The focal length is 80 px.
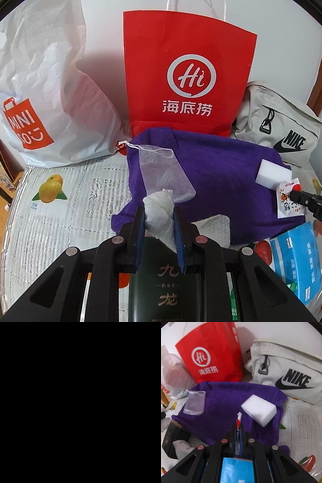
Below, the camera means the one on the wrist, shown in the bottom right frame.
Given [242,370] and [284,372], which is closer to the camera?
[284,372]

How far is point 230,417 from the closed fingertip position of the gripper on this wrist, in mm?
94

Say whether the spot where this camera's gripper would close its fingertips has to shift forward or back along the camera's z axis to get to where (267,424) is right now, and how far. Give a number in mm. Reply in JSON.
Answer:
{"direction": "forward", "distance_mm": 47}

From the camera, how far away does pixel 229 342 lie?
0.174m

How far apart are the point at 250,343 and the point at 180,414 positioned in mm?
410

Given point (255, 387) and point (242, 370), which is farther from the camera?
point (242, 370)

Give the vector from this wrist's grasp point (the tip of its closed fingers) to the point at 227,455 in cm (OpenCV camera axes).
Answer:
(-0.8, 0.7, -6.9)

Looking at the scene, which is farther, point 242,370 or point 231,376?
point 242,370

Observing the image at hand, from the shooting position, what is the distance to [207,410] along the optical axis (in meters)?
0.247

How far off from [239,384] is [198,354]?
0.187 metres

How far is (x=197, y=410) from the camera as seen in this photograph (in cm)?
24.4

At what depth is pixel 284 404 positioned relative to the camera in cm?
21.8

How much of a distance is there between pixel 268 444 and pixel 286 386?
0.558 ft

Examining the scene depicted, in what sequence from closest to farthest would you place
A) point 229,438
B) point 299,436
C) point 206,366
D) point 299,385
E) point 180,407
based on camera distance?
point 229,438
point 299,436
point 299,385
point 206,366
point 180,407

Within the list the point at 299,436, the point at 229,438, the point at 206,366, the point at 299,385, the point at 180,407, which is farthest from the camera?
the point at 180,407

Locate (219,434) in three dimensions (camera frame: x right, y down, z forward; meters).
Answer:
(-0.061, 0.087, 0.190)

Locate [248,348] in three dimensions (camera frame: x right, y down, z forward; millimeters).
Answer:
(35, -239, 278)

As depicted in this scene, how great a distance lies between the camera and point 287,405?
0.697ft

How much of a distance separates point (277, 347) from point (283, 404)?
0.178 metres

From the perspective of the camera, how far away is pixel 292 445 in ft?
0.454

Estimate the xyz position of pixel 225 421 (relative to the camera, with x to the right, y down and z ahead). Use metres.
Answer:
(-0.045, 0.055, 0.211)

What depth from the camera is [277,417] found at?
16.6 centimetres

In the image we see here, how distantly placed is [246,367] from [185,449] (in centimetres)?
32.7

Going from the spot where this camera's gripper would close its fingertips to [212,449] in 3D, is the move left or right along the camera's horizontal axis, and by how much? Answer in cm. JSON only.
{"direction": "left", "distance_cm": 2.0}

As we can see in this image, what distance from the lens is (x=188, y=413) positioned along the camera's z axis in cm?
23.3

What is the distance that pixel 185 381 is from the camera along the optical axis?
0.294 metres

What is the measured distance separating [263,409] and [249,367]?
0.575 ft
